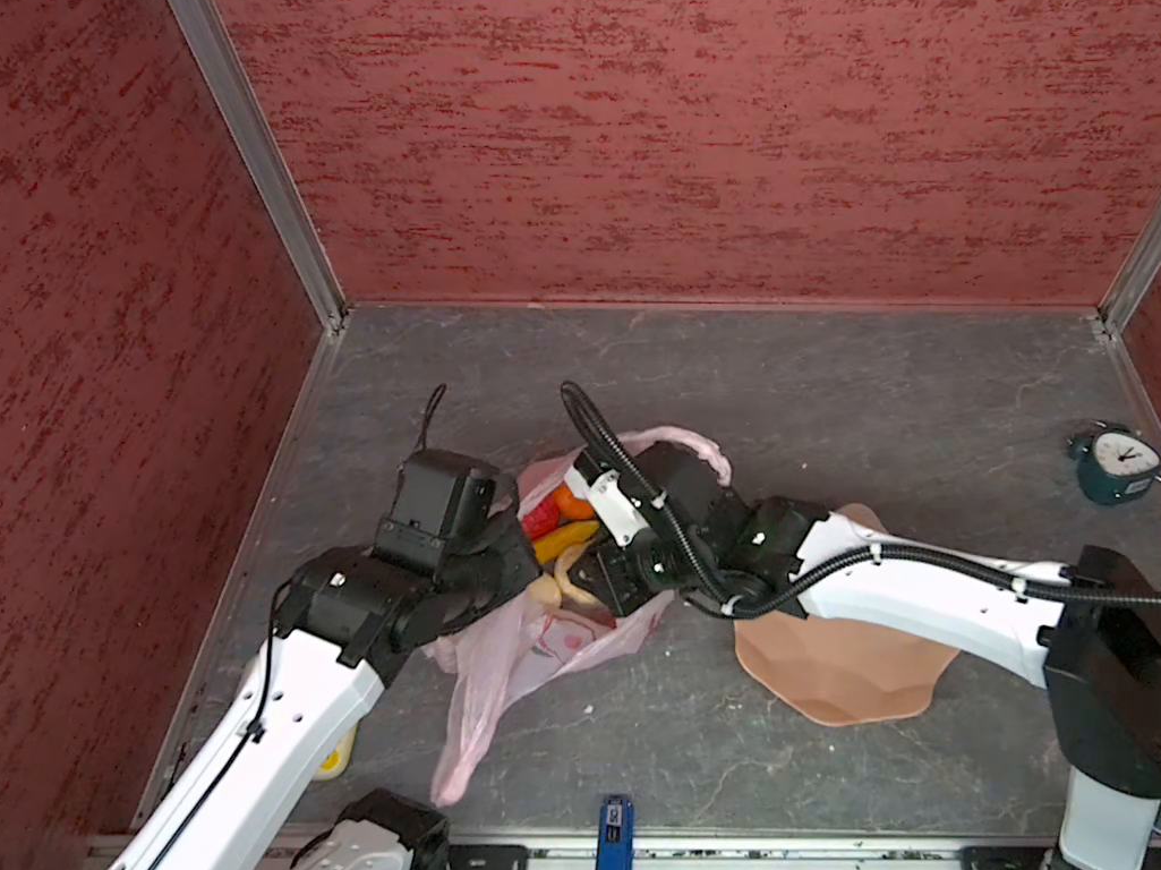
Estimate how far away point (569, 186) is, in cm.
109.7
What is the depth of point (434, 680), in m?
0.884
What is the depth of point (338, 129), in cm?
104.0
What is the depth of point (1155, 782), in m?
0.479
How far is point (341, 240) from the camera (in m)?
1.179
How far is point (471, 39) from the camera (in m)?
0.940
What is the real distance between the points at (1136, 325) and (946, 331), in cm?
29.5
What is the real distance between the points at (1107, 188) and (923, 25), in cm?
38.2
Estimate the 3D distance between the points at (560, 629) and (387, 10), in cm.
69.8
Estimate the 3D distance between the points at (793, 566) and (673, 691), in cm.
36.8
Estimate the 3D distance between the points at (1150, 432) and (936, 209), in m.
0.444
